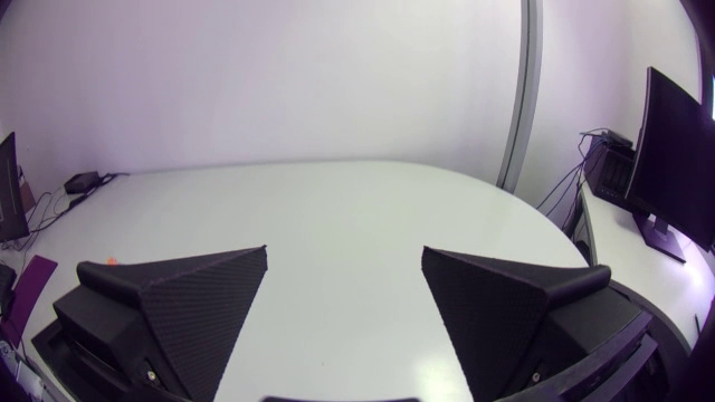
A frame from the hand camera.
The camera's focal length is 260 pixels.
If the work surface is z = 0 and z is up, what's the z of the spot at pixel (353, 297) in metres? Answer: 0.000 m
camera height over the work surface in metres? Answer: 0.343 m
